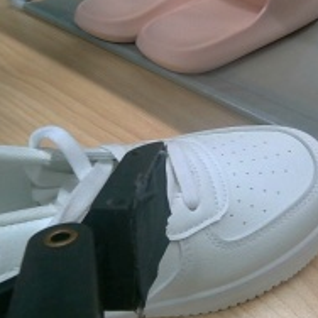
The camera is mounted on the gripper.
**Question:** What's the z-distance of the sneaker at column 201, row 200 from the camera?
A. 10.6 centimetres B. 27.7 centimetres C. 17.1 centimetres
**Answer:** C

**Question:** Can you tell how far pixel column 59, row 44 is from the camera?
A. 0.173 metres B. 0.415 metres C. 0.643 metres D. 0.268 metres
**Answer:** B

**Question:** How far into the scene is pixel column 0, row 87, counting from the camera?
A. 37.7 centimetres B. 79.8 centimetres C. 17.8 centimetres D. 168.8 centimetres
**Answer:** A

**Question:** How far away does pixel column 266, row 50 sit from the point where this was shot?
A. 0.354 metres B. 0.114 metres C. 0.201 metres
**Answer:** A

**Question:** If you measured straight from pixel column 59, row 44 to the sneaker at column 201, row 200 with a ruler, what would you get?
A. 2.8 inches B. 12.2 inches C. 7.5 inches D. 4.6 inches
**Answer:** B

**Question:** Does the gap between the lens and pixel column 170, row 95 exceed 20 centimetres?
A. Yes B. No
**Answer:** A

